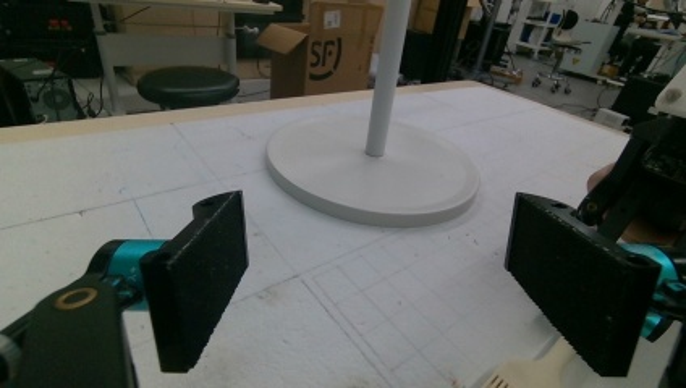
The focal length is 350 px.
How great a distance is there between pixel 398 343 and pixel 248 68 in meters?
2.805

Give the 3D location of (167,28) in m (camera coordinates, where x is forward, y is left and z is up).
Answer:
(1.840, 0.927, 0.878)

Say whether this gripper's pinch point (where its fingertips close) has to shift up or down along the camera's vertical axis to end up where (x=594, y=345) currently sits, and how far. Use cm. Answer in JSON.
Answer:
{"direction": "down", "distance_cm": 2.3}

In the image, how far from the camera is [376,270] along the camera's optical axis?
0.751 feet

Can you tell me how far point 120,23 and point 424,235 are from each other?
2.018m

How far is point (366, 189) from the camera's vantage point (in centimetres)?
29.1

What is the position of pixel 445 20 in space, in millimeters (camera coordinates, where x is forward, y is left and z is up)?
(2238, -657, 1117)

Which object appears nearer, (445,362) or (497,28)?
(445,362)

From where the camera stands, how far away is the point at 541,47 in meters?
4.815

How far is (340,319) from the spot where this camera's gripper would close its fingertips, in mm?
102

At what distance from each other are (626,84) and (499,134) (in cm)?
319.9

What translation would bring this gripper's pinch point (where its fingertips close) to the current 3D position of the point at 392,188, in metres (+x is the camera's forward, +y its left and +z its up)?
(0.185, -0.032, 0.013)

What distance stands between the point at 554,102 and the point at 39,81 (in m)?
3.856

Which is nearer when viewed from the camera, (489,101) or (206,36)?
(489,101)

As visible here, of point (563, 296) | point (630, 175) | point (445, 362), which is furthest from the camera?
point (630, 175)

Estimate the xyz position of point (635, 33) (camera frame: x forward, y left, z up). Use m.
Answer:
(4.321, -3.617, 2.000)

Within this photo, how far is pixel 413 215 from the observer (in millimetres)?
271

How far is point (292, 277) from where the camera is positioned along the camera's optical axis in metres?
0.215

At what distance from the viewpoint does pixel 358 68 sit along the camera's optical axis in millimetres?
2005

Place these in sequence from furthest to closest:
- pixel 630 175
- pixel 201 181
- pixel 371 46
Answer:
pixel 371 46
pixel 201 181
pixel 630 175

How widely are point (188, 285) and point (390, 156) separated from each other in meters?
0.299

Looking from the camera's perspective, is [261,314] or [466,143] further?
[466,143]

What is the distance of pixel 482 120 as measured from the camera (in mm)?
523

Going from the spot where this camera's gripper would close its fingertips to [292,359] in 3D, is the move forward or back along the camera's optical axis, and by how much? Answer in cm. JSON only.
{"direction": "forward", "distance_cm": 5.7}

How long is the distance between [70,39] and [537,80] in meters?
4.372

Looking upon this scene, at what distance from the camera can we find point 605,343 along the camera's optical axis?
0.068 m

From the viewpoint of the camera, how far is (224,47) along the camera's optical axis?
187.4 cm
